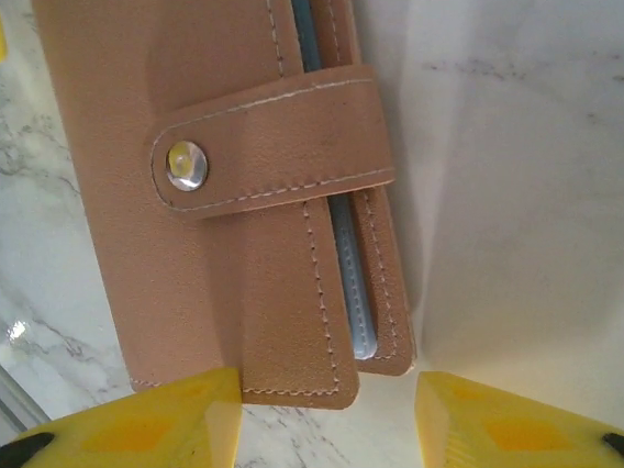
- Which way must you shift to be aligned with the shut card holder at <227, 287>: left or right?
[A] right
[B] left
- B
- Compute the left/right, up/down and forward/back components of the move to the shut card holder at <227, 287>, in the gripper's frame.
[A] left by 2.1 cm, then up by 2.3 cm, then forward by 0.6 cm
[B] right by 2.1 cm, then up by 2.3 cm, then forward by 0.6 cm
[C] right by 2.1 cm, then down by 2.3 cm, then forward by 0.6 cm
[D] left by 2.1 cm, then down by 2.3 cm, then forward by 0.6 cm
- A
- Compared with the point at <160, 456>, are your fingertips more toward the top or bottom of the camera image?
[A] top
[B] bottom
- A
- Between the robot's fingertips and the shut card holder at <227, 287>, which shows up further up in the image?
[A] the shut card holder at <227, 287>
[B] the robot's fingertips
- A
